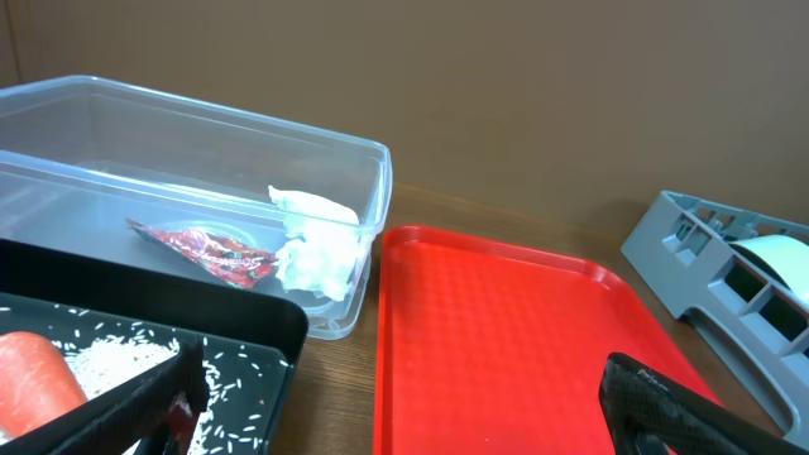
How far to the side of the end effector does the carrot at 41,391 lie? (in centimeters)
18.1 left

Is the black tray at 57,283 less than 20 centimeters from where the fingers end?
nope

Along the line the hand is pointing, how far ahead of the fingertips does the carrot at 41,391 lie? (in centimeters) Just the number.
7.6

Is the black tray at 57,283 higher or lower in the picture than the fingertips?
higher

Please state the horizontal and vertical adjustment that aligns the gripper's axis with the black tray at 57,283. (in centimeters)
24.1 left / 8.6 down

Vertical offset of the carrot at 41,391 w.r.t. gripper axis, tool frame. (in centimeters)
9.0 down

